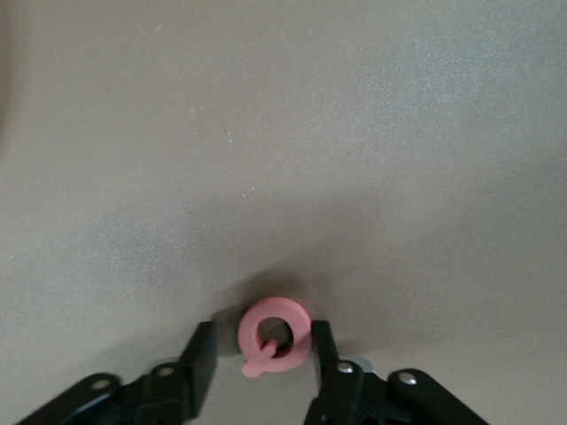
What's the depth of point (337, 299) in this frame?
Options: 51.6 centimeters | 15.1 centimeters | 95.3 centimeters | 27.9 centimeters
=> 15.1 centimeters
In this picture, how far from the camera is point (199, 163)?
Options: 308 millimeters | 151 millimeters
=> 151 millimeters
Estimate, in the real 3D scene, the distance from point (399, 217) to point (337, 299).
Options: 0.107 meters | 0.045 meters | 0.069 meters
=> 0.045 meters
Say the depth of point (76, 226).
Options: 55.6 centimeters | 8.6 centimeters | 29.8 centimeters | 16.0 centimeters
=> 16.0 centimeters
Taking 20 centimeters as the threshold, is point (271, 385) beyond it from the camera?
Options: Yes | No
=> No
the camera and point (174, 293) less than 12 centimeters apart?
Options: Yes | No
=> No
